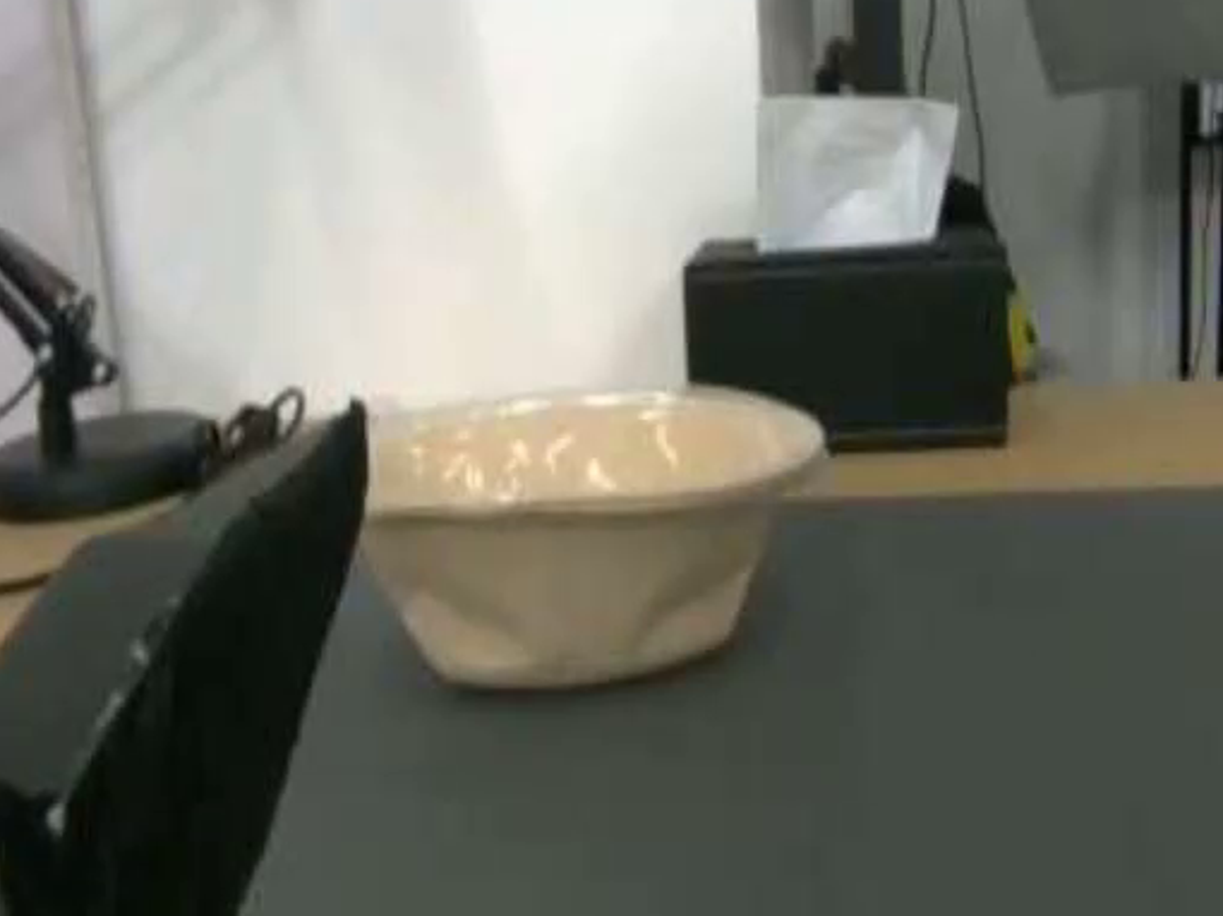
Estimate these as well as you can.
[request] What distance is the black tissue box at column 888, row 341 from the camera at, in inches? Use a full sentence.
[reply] Measured from the camera, the black tissue box at column 888, row 341 is 28.1in away.
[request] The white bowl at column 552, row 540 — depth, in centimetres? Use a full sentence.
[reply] The depth of the white bowl at column 552, row 540 is 42.5cm.
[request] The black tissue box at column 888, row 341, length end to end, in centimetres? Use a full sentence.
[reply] In the real world, the longest dimension of the black tissue box at column 888, row 341 is about 19.9cm.
